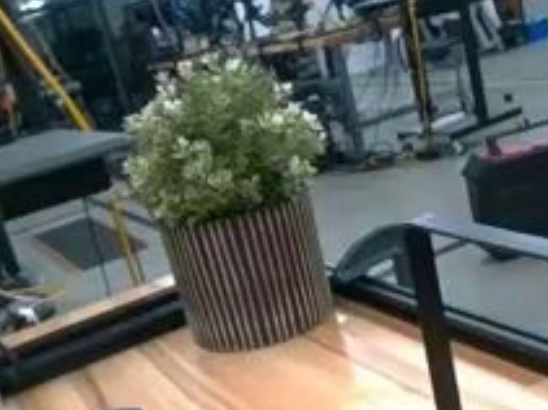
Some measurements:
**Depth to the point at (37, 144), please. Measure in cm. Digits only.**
131.7

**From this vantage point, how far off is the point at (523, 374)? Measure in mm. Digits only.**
547

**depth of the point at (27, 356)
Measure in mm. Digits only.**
782

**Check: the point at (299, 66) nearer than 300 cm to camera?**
no

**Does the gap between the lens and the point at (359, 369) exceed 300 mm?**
yes

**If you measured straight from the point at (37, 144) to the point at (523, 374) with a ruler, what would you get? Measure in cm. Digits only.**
95.4

